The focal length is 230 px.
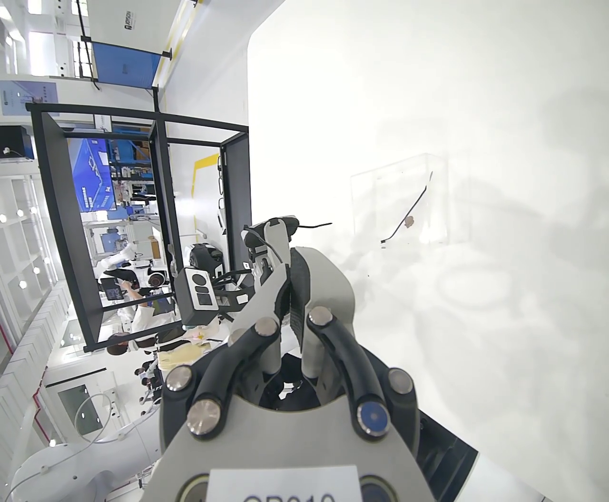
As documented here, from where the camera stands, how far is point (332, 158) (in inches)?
14.05

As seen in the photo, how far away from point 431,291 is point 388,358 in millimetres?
130

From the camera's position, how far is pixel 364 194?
0.32m

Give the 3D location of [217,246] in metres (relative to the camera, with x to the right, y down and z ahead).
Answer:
(-0.975, 0.011, 2.917)

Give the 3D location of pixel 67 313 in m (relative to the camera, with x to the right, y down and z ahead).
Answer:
(-4.033, 1.220, 3.923)

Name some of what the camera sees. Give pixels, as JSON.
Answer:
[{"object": "clear plastic box", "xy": [398, 204]}]

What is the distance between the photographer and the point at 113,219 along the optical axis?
3746 mm

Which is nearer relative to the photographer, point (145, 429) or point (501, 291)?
point (501, 291)

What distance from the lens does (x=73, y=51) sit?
319.9cm

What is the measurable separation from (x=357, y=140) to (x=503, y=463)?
1.372 ft

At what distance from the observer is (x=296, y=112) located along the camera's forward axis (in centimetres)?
41.1

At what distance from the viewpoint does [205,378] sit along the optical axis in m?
0.07

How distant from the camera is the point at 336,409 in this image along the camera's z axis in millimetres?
63

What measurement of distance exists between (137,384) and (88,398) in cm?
75.8

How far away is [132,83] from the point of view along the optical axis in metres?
3.83

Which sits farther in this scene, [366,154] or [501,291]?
[366,154]

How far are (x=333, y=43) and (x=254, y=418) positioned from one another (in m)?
0.44

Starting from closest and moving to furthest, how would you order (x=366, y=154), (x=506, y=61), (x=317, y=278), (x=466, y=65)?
(x=317, y=278), (x=506, y=61), (x=466, y=65), (x=366, y=154)
